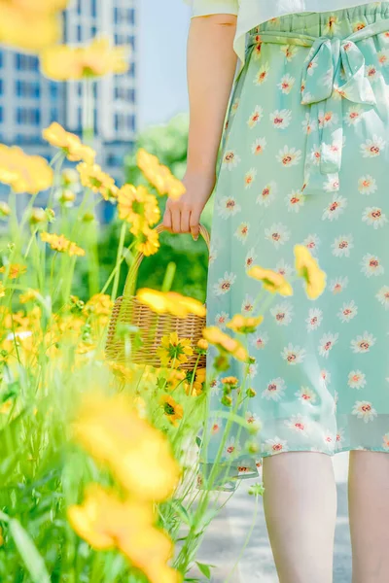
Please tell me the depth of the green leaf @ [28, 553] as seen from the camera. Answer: roughly 0.9 m
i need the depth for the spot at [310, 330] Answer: roughly 1.2 m
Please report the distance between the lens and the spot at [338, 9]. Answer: roughly 1.2 m
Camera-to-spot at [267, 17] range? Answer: roughly 1.3 m
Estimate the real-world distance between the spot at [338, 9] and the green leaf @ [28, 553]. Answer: roughly 0.6 m
